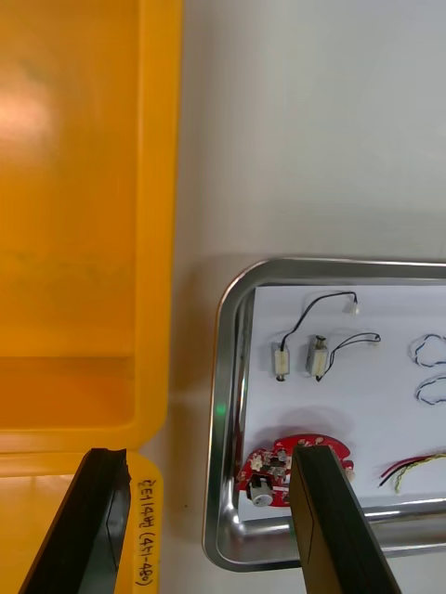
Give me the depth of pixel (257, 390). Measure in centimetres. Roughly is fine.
27 centimetres
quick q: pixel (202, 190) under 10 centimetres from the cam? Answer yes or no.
no
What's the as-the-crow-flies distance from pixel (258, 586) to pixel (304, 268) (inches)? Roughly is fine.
13 inches
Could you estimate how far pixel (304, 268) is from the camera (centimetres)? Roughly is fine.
22 centimetres
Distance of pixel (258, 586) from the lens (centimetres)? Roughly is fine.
34 centimetres
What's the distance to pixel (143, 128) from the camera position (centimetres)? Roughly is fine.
15 centimetres
